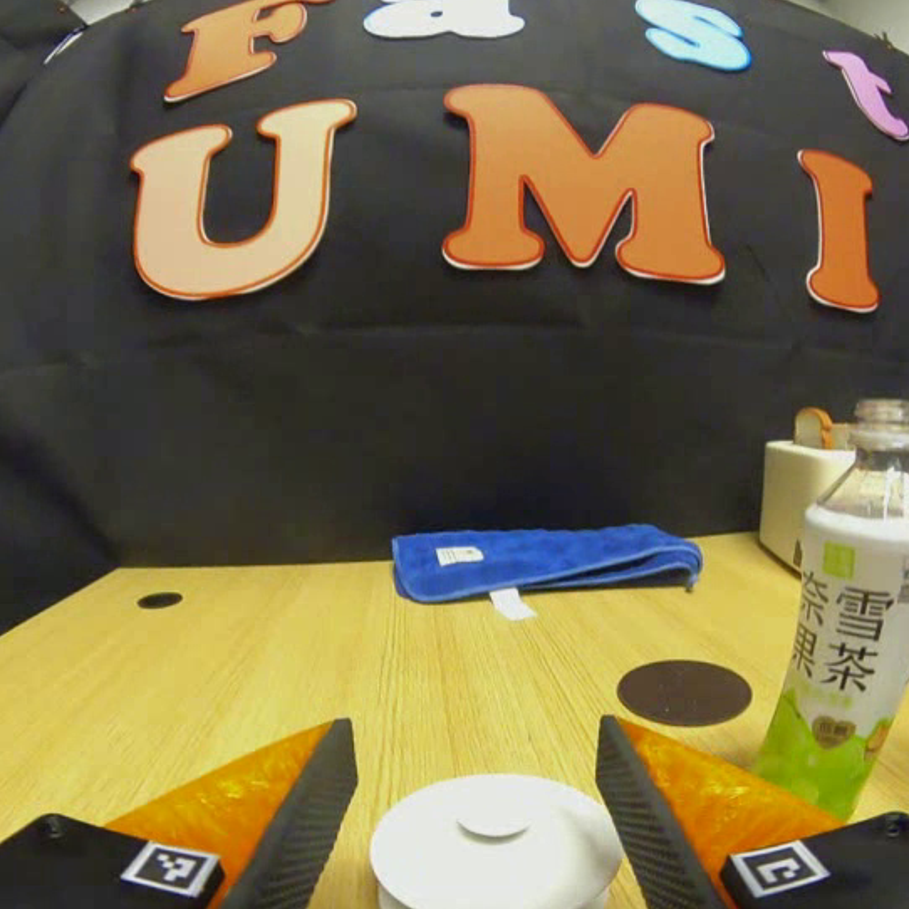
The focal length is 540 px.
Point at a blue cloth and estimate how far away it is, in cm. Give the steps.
Position in the image: (629, 552)
Endpoints: (395, 570), (700, 552)
Apparent span = sqrt((700 - 395)^2 + (570 - 552)^2) = 306 px
Real span: about 35.8 cm
Distance = focal length * real span / apparent span = 540 * 35.8 / 306 = 63.2 cm
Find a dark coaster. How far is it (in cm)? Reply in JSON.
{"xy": [675, 691], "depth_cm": 34.6}
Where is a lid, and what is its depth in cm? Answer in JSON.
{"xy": [495, 846], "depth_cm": 13.6}
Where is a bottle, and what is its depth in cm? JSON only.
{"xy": [883, 527], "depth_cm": 12.6}
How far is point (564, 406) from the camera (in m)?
0.65
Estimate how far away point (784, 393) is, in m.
0.65
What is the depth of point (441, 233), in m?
0.56
